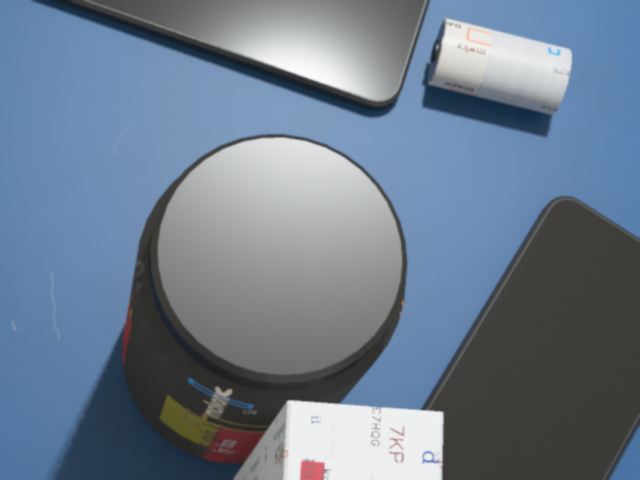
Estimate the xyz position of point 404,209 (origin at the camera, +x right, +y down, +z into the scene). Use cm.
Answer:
(3.2, -1.2, 63.3)

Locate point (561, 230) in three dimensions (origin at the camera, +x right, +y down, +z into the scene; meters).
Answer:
(0.092, -0.004, 0.631)

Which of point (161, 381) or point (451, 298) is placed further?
point (451, 298)

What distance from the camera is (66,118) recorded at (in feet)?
2.04

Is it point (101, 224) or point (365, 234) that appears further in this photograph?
point (101, 224)

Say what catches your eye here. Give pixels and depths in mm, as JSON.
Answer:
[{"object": "battery", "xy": [499, 66], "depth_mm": 628}]

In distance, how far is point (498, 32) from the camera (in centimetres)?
63.6

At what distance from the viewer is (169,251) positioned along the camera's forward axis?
474mm

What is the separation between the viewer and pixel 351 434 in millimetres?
423

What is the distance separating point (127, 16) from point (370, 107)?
98 mm

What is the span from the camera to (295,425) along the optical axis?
1.381ft

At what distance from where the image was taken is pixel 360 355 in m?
0.47

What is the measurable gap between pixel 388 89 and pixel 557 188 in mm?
76

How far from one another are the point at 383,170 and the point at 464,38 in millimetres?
58

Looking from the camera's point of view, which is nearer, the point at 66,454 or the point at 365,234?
the point at 365,234

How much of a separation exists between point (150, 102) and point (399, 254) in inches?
7.02

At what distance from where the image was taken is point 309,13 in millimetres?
641

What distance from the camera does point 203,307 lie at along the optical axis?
1.545 ft
